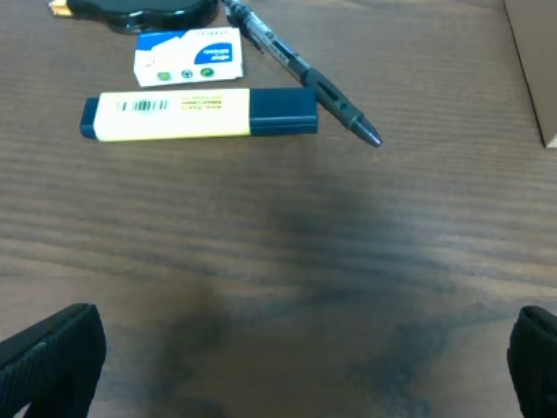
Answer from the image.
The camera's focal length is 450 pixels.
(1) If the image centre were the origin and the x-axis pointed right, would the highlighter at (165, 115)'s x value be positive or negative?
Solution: Negative.
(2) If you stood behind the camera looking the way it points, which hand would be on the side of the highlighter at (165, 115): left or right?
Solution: Left.
